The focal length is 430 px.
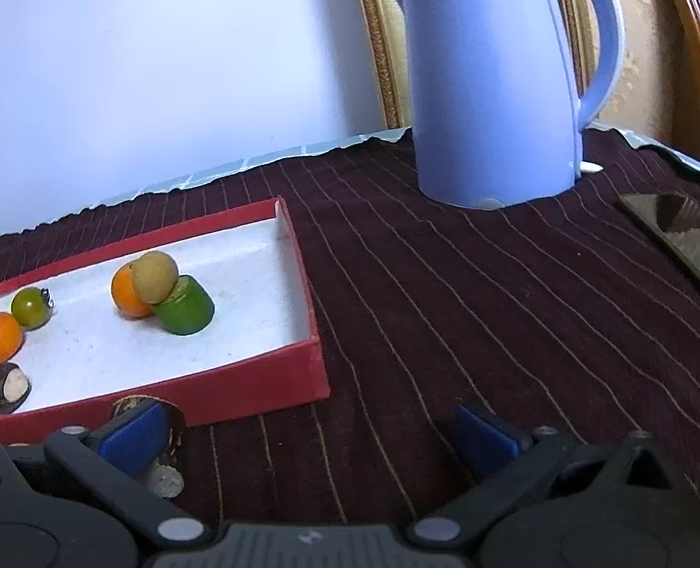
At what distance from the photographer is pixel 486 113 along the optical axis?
30.5 centimetres

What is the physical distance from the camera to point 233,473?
0.160 meters

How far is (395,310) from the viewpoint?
23.8 centimetres

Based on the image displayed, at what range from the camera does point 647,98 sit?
2.294 feet

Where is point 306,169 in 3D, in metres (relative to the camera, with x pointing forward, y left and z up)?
(0.510, 0.051, 0.137)

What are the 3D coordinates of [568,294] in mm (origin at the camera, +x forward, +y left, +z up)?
(221, -121, -5)

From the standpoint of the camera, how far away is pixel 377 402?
18.1 centimetres

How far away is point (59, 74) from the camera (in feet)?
2.481

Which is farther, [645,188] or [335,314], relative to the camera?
[645,188]

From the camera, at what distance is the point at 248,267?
0.309 meters

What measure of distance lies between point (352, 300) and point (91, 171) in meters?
0.917

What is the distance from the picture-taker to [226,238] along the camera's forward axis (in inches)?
13.02

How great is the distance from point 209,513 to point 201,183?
518 millimetres

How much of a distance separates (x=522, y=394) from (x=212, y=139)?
0.854 meters

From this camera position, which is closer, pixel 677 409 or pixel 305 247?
pixel 677 409

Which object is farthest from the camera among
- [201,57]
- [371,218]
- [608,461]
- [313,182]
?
[201,57]

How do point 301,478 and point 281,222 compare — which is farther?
point 281,222

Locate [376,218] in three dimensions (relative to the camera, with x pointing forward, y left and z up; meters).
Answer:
(0.348, -0.021, 0.052)

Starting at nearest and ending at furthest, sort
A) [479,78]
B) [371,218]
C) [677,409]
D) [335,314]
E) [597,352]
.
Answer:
1. [677,409]
2. [597,352]
3. [335,314]
4. [479,78]
5. [371,218]

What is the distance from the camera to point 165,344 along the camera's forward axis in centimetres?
24.2

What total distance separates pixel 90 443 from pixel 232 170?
57.1 centimetres

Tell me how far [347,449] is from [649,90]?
0.951 meters

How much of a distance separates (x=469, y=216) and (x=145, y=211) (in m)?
0.389
